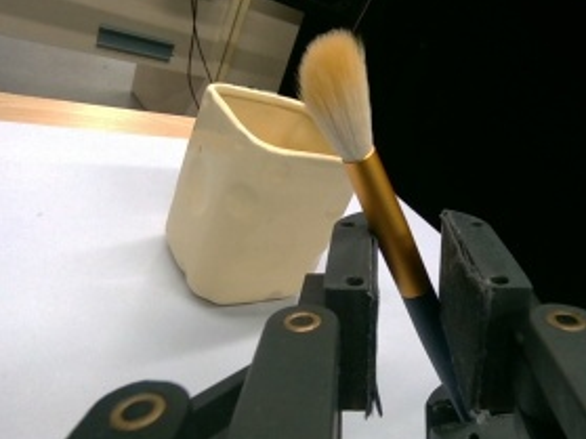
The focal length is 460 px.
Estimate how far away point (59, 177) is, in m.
0.31
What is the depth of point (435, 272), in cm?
43.2
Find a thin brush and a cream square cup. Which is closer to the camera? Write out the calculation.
Thin brush: pixel (335, 95), depth ≈ 7.4 cm
Cream square cup: pixel (263, 187), depth ≈ 22.7 cm
Comparison: 7.4 < 22.7
Closer to the camera: thin brush
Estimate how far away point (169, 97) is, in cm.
173.4
